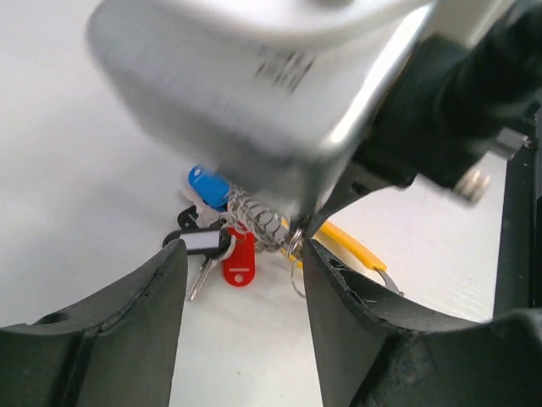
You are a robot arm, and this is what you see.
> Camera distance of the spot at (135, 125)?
34 cm.
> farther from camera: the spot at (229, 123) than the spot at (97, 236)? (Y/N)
N.
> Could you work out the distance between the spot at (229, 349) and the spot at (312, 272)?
12 cm.
